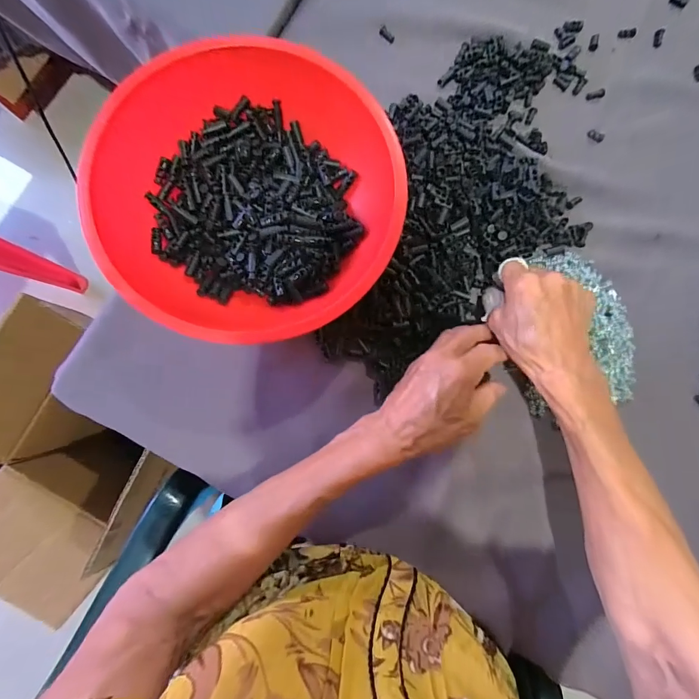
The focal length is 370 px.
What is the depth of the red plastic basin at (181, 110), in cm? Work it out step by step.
Edge pixels: (77, 190), (407, 190)
Real span ~ 29.5 cm
Apparent span = 407 - 77 = 330 px
Depth = focal length * real span / apparent span = 370 * 29.5 / 330 = 33.1 cm
